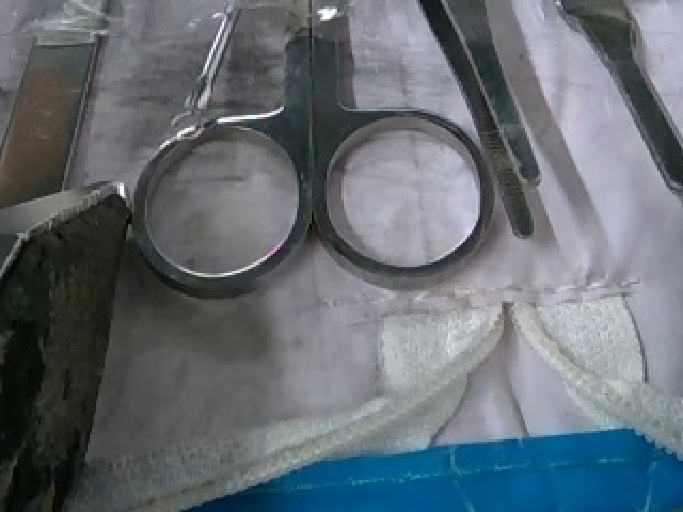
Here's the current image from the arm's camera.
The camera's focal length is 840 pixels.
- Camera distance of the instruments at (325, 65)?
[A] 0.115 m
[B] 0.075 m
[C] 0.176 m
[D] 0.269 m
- A
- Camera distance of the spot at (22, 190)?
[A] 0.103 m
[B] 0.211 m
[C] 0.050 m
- A
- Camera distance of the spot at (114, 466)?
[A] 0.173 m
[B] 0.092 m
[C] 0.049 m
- B
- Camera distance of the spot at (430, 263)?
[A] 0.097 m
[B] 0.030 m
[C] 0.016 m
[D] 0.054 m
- A
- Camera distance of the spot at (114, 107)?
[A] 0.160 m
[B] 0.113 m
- B
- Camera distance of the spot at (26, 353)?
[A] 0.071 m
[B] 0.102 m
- A
